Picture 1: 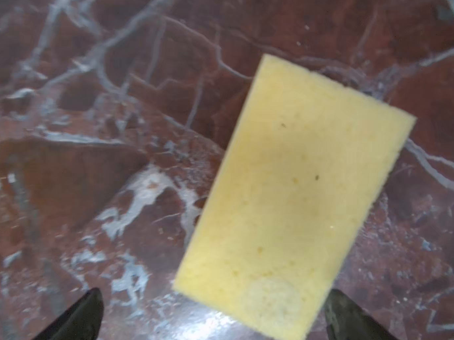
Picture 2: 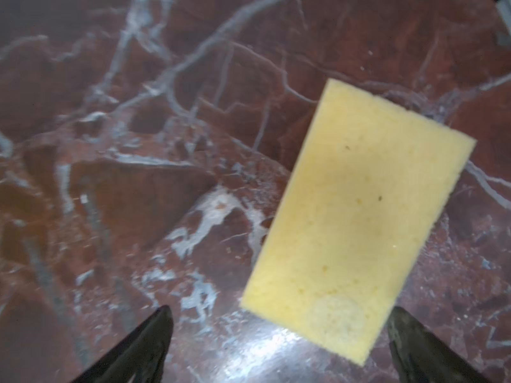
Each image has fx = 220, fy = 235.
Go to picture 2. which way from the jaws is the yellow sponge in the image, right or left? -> right
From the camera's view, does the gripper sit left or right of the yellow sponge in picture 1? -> left
